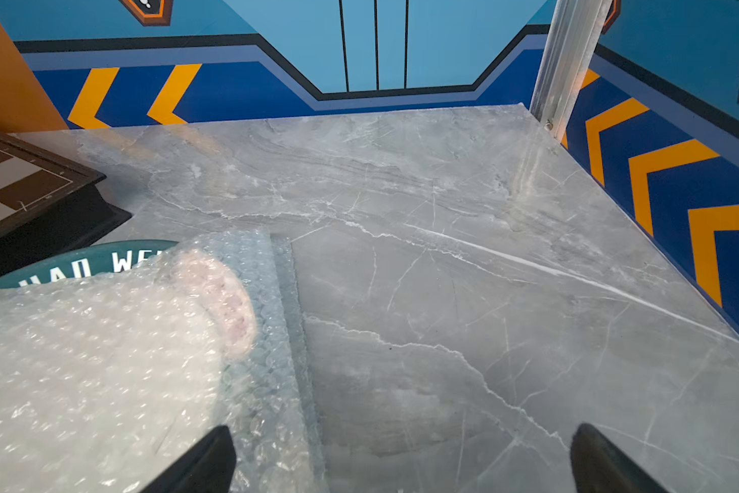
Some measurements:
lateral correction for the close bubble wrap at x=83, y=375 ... Left
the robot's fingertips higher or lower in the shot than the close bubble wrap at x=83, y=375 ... Lower
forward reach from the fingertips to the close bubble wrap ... 2 in
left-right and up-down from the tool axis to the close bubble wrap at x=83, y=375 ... Left: 6 in, then down: 1 in
